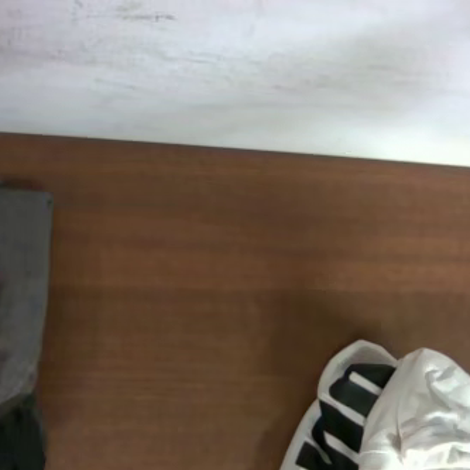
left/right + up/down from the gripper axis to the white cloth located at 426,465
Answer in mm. Right by 113 mm, then down by 207 mm
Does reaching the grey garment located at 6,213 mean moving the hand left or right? Left
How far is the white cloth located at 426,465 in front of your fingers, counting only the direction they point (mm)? 157 mm
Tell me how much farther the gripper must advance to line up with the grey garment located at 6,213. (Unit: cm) 28.9 cm
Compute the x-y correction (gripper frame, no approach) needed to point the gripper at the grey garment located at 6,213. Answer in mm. Left by 222 mm, then down by 66 mm
